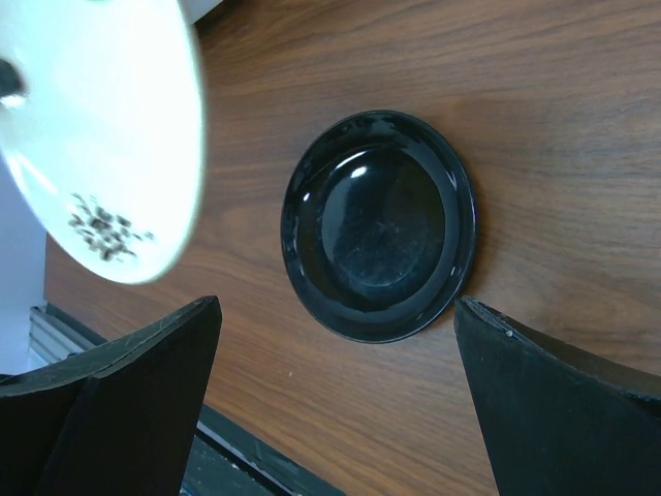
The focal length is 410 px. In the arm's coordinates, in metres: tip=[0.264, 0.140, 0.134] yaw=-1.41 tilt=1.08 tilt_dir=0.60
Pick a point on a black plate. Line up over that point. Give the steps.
Black plate: pixel (379, 225)
Spot straight below the gripper: (450, 292)
Gap right in the image ≈ -0.054 m
Gap up in the image ≈ 0.043 m
Image right, in the arm's axes = (cos(yaw), sin(yaw)) = (cos(-1.41), sin(-1.41)) = (0.160, -0.987)
Image up, in the arm's axes = (-sin(yaw), cos(yaw)) = (0.987, 0.160)
Move = gap right × image right + gap up × image up = -0.054 × (0.160, -0.987) + 0.043 × (0.987, 0.160) = (0.034, 0.060) m
Target = tip + move = (0.264, 0.140) + (0.034, 0.060) = (0.298, 0.200) m
Distance to move = √(0.034² + 0.060²) = 0.069 m
Lined up already (within 0.02 m)? 0.069 ≥ 0.02, so no
